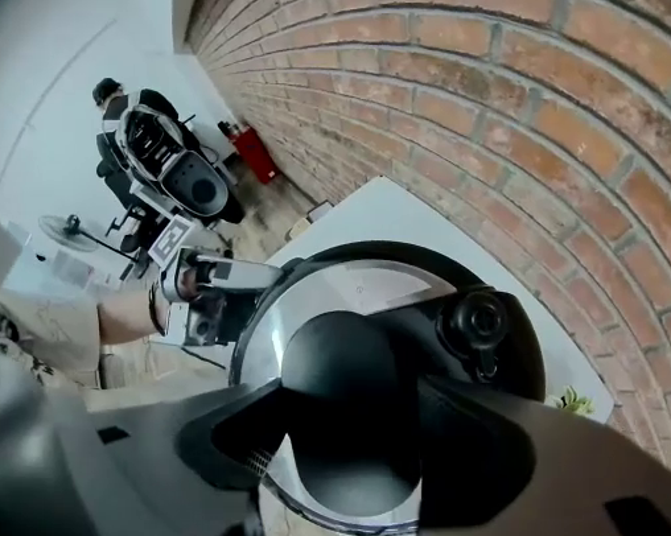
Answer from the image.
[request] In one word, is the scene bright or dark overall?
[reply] Bright
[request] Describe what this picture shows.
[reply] A wide-angle view looks past a gripper at a black-rimmed object on a white surface beside a brick wall, with a person in a dark cap in the background.
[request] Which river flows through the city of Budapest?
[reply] The Danube
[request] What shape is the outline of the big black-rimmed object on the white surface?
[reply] Its outline is round.
[request] Camera distance of the spot at (342, 394)? (in centimeters) Roughly is fine. Answer in JSON.
[reply] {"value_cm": 9}
